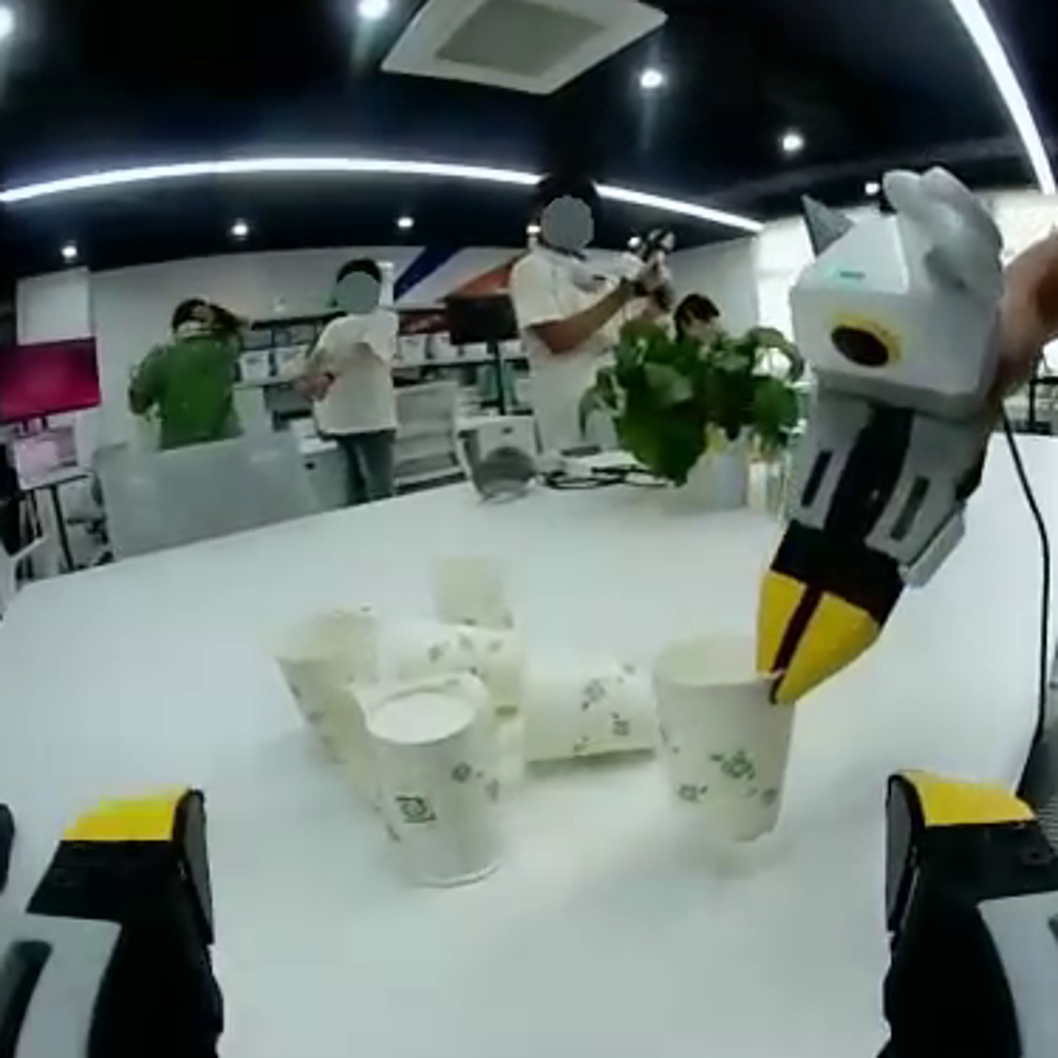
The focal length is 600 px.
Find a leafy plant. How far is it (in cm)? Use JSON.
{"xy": [671, 391], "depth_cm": 83.3}
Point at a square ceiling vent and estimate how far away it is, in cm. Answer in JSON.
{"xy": [507, 24], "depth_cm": 193.8}
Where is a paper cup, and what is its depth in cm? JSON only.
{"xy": [728, 736], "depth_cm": 22.1}
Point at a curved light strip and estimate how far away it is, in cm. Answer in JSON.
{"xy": [219, 165], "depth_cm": 301.3}
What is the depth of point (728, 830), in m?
0.233
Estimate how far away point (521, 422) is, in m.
3.577
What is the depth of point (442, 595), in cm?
44.7
